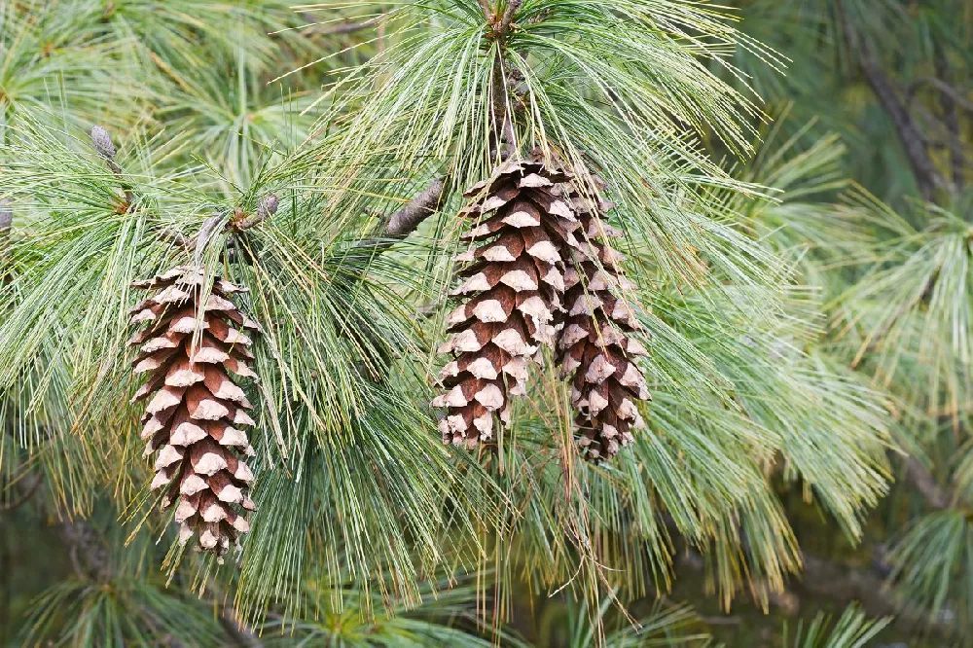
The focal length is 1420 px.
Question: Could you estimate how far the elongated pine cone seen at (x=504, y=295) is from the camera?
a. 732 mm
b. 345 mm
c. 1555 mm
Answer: a.

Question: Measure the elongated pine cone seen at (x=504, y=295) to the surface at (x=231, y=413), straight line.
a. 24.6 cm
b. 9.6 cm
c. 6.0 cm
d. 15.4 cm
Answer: d.

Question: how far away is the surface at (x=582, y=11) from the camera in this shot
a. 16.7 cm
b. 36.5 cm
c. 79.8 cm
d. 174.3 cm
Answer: c.

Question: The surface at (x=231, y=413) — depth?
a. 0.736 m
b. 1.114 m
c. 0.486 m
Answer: a.

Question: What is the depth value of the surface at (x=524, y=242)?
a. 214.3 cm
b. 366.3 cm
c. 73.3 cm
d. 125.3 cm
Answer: c.

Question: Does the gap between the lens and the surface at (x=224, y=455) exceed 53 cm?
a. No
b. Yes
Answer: b.

